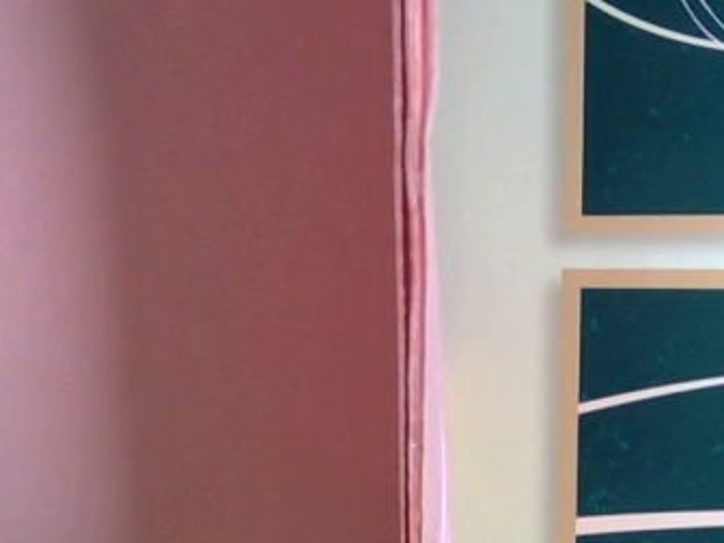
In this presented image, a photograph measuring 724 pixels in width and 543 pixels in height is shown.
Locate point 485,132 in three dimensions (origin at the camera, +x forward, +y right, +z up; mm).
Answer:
(522, 76, 84)

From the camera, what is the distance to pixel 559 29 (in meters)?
0.52

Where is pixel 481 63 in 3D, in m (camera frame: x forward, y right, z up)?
(0.524, 0.073, 0.126)

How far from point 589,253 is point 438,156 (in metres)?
0.11

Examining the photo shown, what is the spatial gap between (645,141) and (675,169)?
2.4cm

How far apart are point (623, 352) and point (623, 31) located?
0.623 ft

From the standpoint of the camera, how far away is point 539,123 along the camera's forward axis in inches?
20.26

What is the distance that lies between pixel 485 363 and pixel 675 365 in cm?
11.2

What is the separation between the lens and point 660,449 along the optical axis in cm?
49.0

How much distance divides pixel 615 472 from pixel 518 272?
0.13 meters

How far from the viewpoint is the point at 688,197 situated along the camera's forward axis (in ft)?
1.62

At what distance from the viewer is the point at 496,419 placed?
1.683ft

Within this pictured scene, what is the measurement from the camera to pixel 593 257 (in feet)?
1.65

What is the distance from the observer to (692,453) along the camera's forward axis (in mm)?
486

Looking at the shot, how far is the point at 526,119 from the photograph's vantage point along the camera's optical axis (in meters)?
0.52

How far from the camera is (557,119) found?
51.2 cm

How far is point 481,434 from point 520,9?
258 millimetres

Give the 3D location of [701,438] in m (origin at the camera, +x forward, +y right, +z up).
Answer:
(0.485, 0.199, -0.098)
